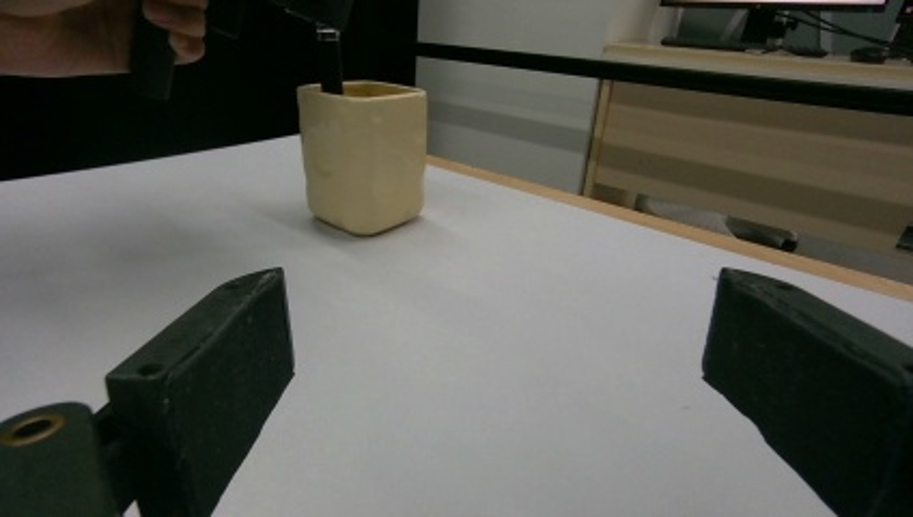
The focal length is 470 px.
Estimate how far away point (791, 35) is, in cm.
168.1
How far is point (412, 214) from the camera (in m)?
0.407
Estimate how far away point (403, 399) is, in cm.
22.5
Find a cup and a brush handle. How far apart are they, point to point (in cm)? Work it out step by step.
Cup: at (362, 158), depth ≈ 35.0 cm
Brush handle: at (328, 65), depth ≈ 36.6 cm
Difference across the image ≈ 8.2 cm
Depth difference = 36.6 - 35.0 = 1.6 cm
Distance = √(difference across the image² + depth difference²) = √(8.2² + 1.6²) = 8.4 cm
